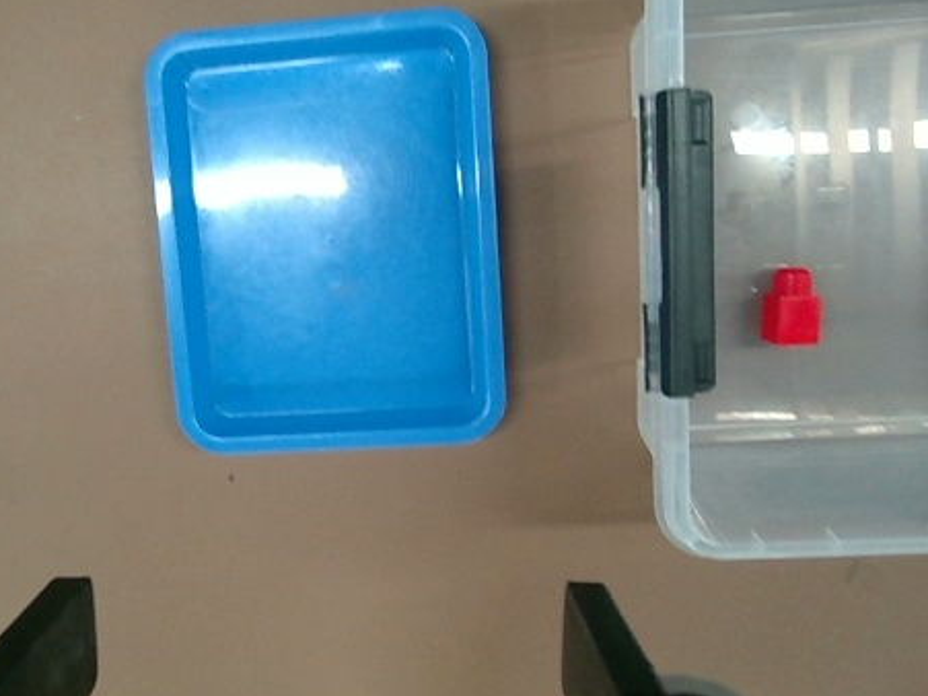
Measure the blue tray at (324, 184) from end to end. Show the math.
Actual size ≈ 33.0 cm
Endpoints: (313, 21), (340, 445)
Size in pixels = √((340 - 313)² + (445 - 21)²) = 425 px
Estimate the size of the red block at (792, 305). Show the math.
Actual size ≈ 5.7 cm
Endpoints: (792, 268), (792, 344)
Size in pixels = 344 - 268 = 76 px
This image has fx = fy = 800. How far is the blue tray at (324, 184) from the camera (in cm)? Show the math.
Depth = focal length · actual size / size in pixels = 800 · 33.0 / 425 = 62.1 cm
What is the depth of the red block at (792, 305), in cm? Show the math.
Depth = focal length · actual size / size in pixels = 800 · 5.7 / 76 = 60.0 cm
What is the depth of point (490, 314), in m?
0.62
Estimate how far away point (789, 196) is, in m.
0.61
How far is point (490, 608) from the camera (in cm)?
68.1
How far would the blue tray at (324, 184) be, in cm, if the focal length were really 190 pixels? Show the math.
Depth = focal length · actual size / size in pixels = 190 · 33.0 / 425 = 14.8 cm
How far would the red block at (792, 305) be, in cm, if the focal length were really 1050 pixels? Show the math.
Depth = focal length · actual size / size in pixels = 1050 · 5.7 / 76 = 78.8 cm
